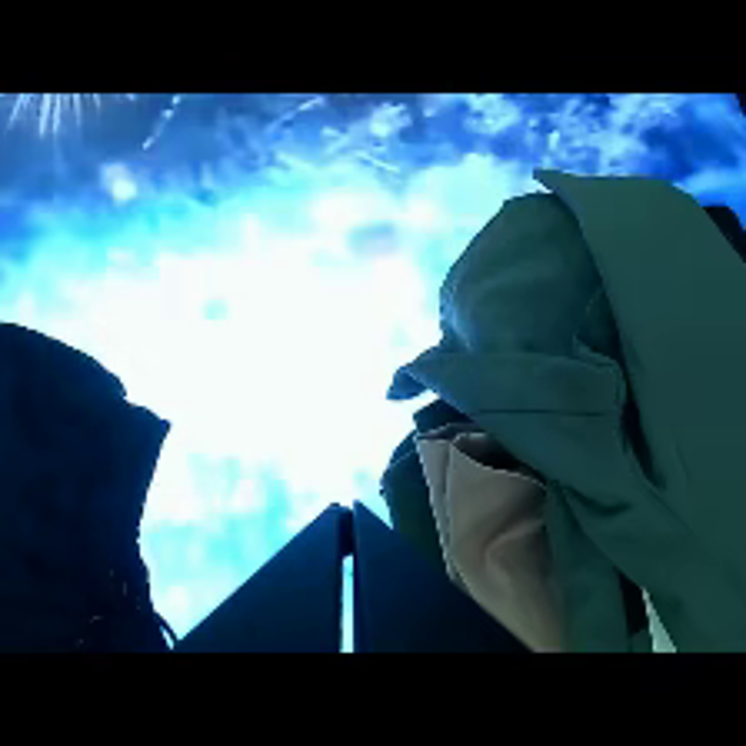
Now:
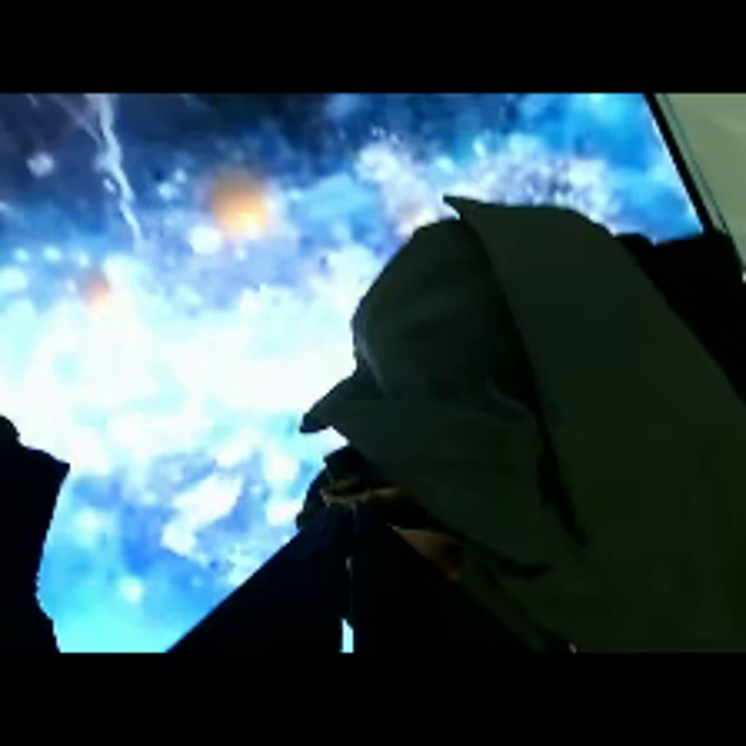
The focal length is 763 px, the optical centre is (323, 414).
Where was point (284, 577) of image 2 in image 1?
on the gripper
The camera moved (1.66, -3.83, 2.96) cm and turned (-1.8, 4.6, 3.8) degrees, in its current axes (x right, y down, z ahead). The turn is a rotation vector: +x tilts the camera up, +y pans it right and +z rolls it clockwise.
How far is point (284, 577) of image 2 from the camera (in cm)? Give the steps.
In image 1: it moves with the camera, so can't triangulate
Depth by eye ≈ 12.1 cm
